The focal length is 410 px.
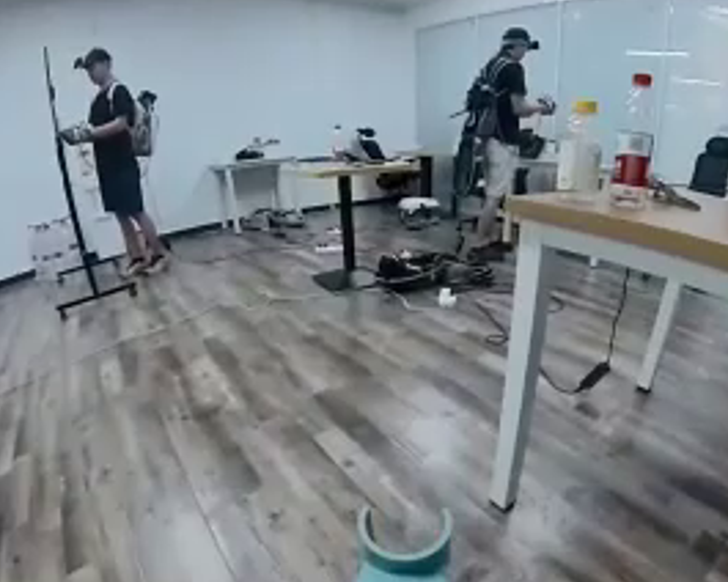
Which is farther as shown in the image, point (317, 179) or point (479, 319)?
point (317, 179)

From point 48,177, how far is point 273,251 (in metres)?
2.592

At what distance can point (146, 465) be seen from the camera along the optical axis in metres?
1.204

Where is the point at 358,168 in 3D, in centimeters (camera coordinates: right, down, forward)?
(-3.4, -66.7, 230.1)

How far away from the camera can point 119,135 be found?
2.924 metres

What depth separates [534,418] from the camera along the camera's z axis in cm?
129.7

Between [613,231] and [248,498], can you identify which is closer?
[613,231]

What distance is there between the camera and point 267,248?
12.699 feet

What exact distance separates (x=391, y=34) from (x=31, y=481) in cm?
607.9

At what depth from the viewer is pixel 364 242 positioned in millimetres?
3887

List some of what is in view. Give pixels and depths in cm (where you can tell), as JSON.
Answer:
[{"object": "taller bottle", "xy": [635, 130], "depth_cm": 62.4}, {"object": "shorter bottle", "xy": [578, 149], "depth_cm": 65.2}, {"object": "desk", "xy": [646, 218]}, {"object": "stand", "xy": [75, 201]}]

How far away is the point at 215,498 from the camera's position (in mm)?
1052

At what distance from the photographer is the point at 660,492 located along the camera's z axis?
2.994ft

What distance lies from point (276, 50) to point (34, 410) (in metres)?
4.615

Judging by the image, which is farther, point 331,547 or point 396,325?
point 396,325

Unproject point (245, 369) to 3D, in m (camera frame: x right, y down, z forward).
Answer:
(-0.516, 0.325, 1.758)

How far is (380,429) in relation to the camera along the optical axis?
1303 millimetres

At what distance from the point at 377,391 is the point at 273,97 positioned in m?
4.438
